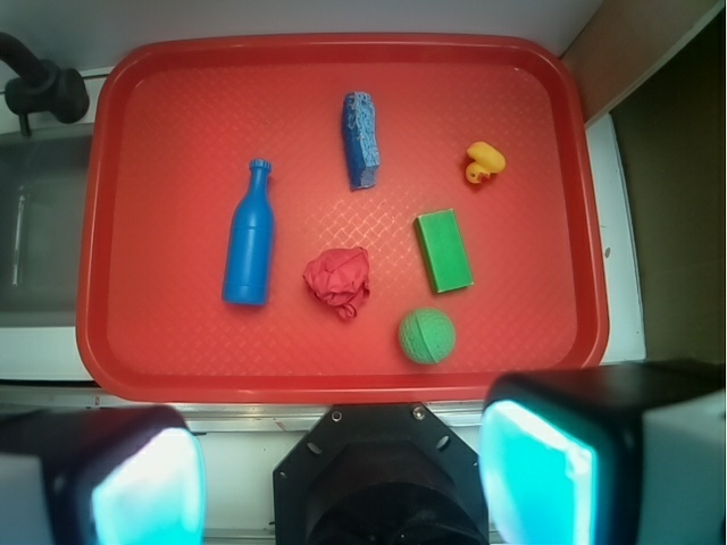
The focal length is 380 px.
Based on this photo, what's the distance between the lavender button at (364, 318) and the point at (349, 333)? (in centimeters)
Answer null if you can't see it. null
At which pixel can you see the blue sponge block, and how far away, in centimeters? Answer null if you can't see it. (361, 139), 29.1 cm
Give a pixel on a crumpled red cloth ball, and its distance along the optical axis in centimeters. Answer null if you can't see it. (339, 281), 28.1 cm
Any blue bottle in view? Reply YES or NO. YES
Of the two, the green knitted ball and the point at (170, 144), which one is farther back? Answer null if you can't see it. the point at (170, 144)
